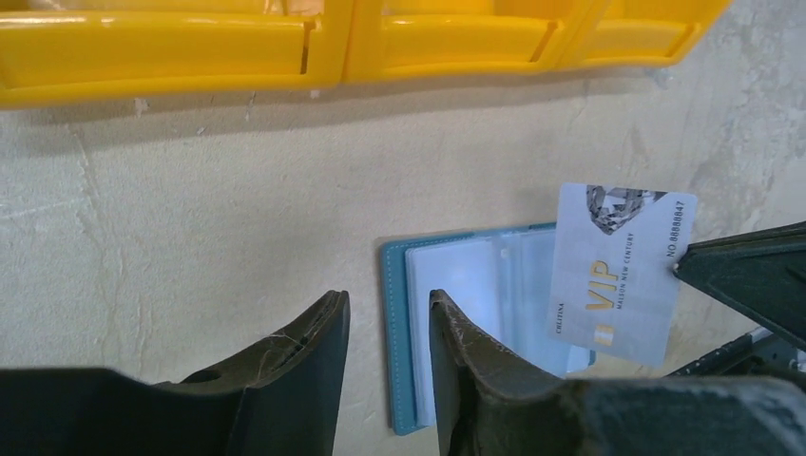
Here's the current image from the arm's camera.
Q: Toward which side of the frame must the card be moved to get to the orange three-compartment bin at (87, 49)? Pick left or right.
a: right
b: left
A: b
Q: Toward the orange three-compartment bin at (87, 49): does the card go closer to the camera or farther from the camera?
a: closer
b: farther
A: a
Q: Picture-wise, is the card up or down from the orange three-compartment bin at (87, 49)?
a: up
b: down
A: b
